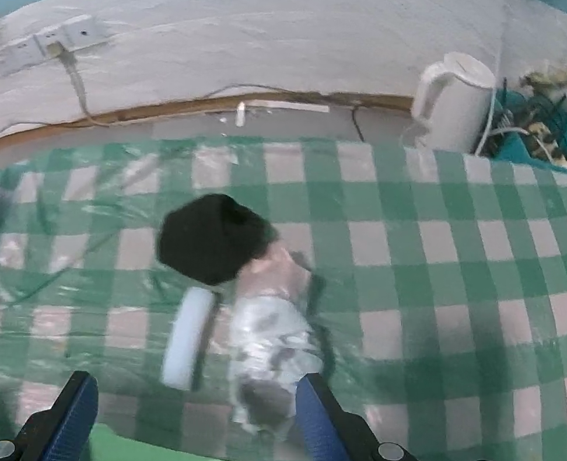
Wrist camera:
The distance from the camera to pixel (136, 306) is 23.2 centimetres.
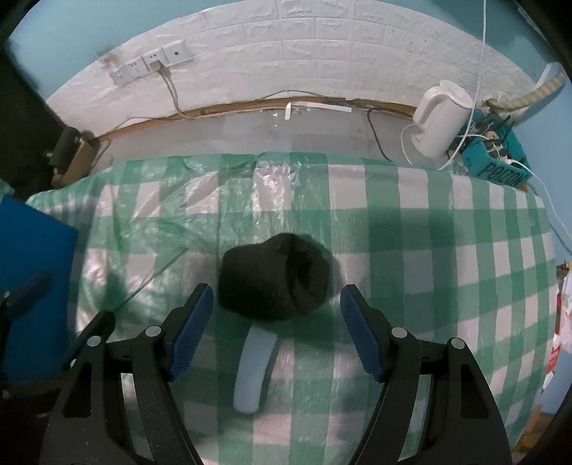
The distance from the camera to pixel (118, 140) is 77.1 centimetres.
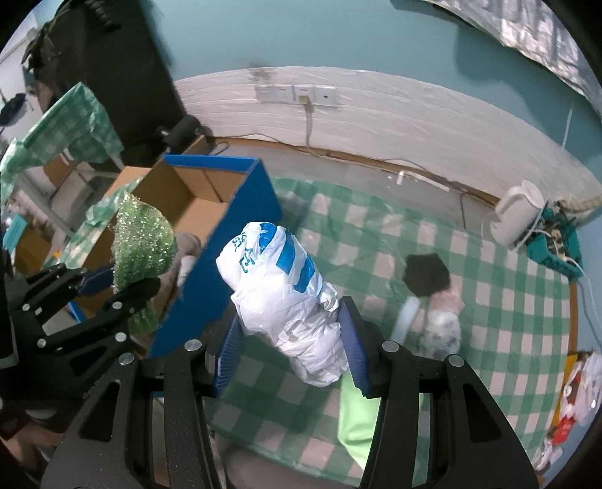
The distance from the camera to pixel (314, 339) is 9.5 centimetres.
